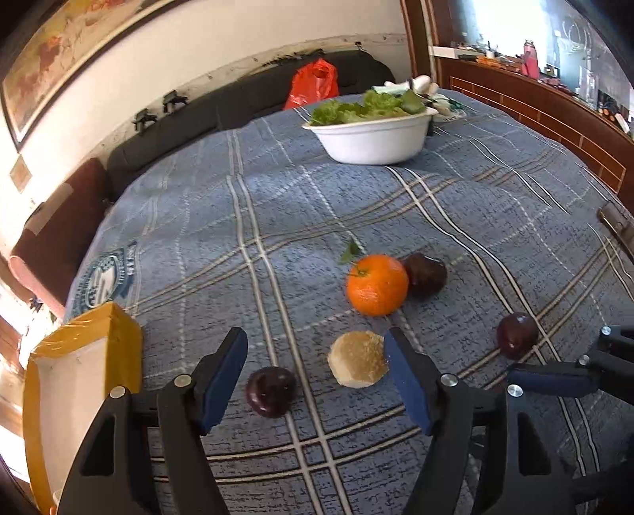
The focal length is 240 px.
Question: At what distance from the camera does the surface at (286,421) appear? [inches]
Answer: ~4.7 in

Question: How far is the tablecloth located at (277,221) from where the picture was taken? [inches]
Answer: ~8.9 in

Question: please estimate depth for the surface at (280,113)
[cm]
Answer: ~46.8 cm

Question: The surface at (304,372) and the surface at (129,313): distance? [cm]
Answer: ~19.9 cm

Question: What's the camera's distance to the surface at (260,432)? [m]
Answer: ~0.116 m

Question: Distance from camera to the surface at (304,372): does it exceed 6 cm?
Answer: Yes

